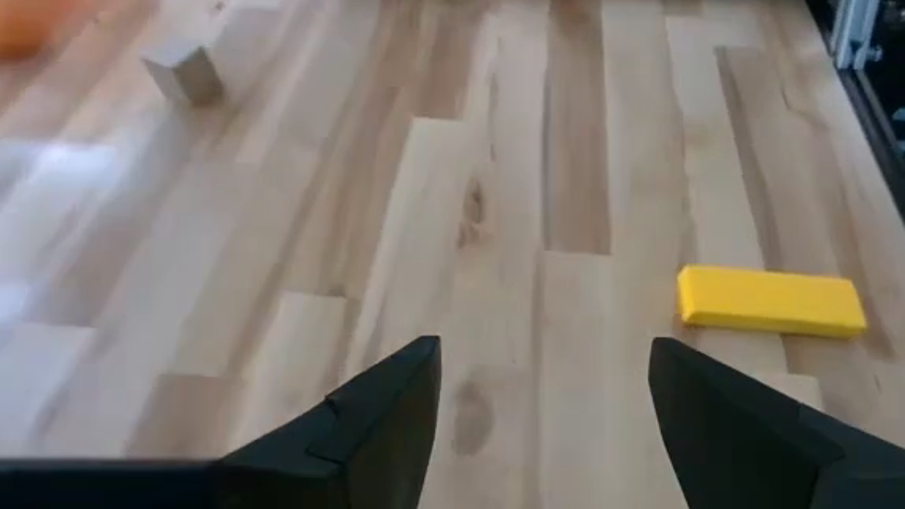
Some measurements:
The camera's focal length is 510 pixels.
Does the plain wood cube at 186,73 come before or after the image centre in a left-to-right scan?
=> before
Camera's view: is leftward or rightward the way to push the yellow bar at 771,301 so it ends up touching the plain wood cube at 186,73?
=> leftward
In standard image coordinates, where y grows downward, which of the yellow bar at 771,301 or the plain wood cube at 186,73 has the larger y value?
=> the yellow bar
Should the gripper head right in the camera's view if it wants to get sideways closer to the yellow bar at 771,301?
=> yes
